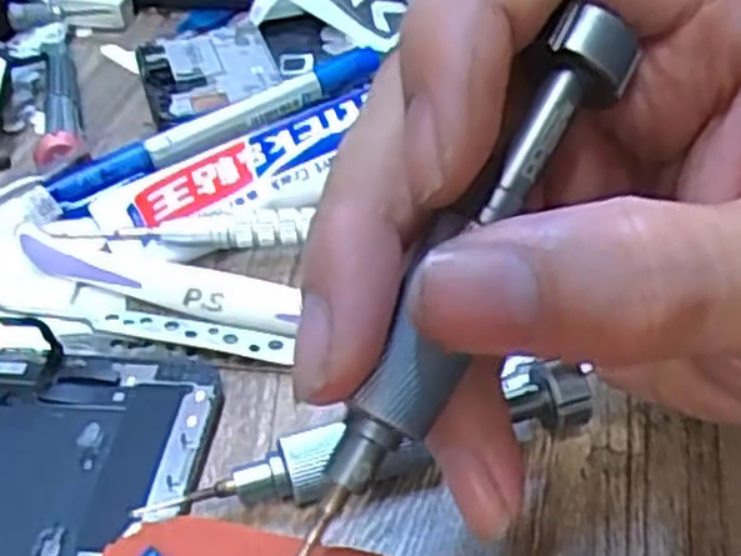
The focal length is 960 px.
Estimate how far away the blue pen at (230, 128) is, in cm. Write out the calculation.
Opposite edges: (51, 197), (380, 56)
Actual span across the view ≈ 12.3 cm
Span in pixels = √((380 - 51)² + (197 - 56)²) = 358 px
Distance = focal length · actual span / span in pixels = 960 · 12.3 / 358 = 33.0 cm
